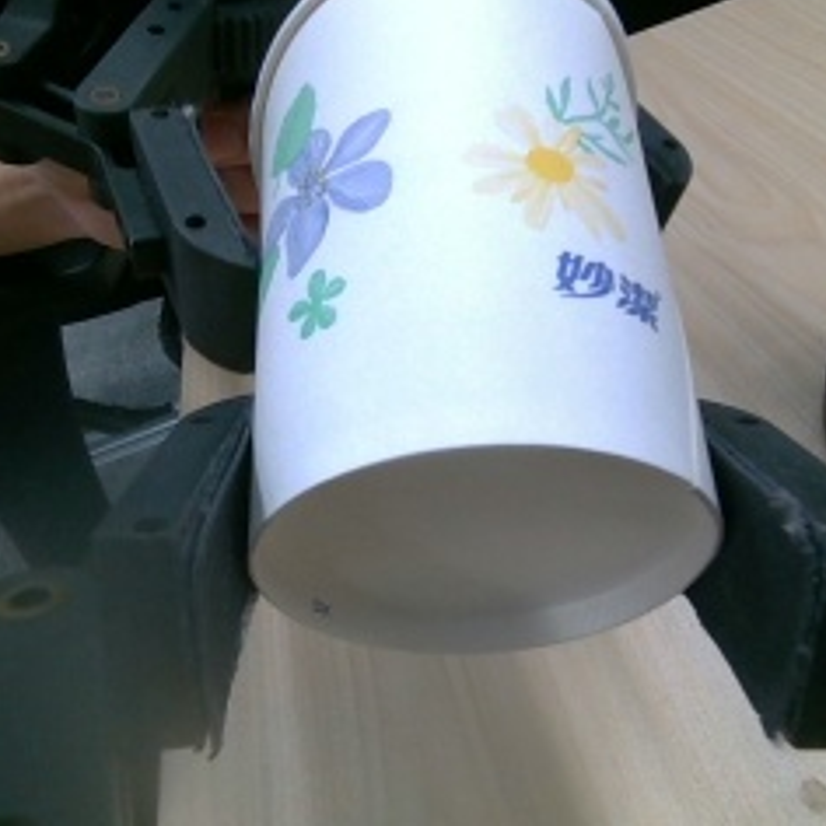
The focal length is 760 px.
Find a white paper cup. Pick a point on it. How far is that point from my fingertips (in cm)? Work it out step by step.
Where the fingertips would meet: pixel (461, 449), depth ≈ 11.2 cm
White paper cup: pixel (488, 519), depth ≈ 7.1 cm
Forward = object depth - fingertip depth = 7.1 - 11.2 = -4.1 cm
Right of the fingertips ≈ -0.1 cm
Down from the fingertips ≈ 0.4 cm
Total distance = sqrt(forward^2 + right^2 + down^2) = sqrt((-4.1)^2 + (-0.1)^2 + 0.4^2) = 4.1 cm
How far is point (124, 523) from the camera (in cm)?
6.5
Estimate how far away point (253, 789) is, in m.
0.193
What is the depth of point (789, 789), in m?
0.159
